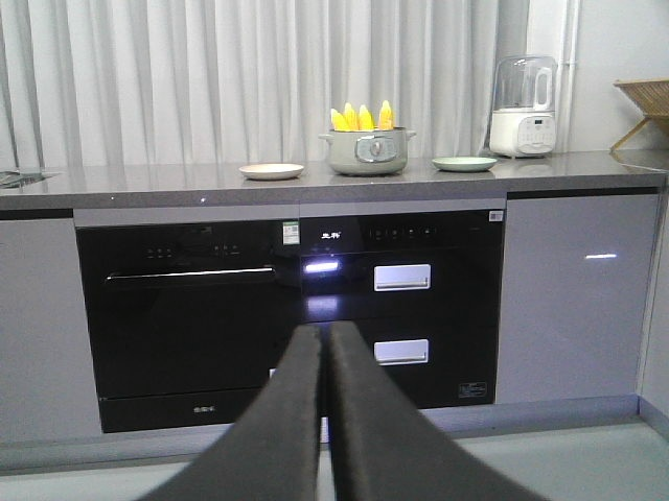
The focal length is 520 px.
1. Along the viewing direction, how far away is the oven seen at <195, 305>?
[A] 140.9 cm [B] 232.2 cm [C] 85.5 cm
A
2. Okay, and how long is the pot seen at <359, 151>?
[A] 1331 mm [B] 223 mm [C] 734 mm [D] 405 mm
B
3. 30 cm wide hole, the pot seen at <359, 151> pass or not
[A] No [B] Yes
B
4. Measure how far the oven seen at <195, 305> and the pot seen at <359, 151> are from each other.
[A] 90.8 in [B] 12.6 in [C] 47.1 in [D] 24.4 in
D
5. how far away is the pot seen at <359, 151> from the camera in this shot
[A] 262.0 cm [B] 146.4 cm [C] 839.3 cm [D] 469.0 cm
B
